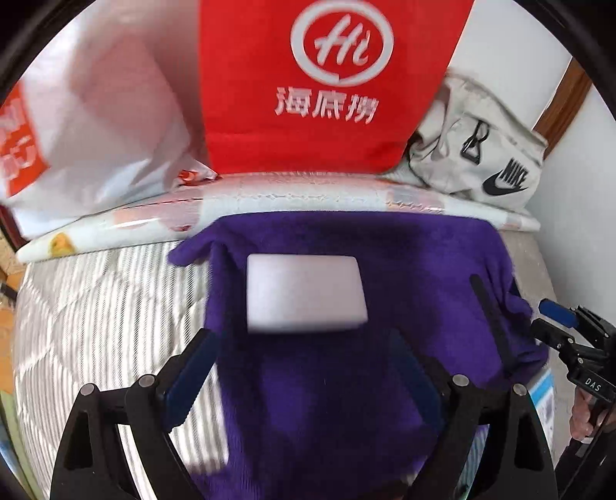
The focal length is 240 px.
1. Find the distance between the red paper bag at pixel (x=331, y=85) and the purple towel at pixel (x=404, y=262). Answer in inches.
Around 7.1 inches, point to point.
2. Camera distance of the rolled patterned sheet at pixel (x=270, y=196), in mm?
About 183 millimetres.
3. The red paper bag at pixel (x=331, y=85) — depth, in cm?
About 15.9 centimetres from the camera.
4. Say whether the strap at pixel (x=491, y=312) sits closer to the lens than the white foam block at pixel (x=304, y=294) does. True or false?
False
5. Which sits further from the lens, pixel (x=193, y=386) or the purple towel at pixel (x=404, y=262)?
The purple towel at pixel (x=404, y=262) is further away.
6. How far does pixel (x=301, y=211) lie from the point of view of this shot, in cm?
About 18.2 centimetres.
